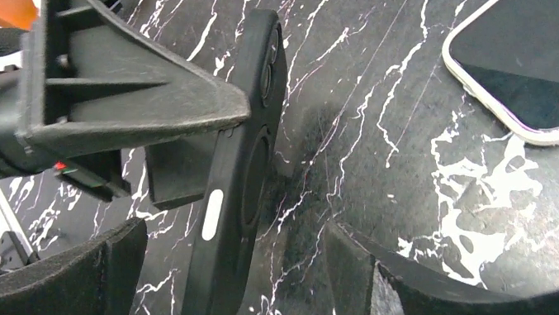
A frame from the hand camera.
Is the phone to the gripper's left or to its right?
right
How much further along its pointing direction must the tool tip go to reach the level of the phone? Use m. Leave out the unit.
0.067
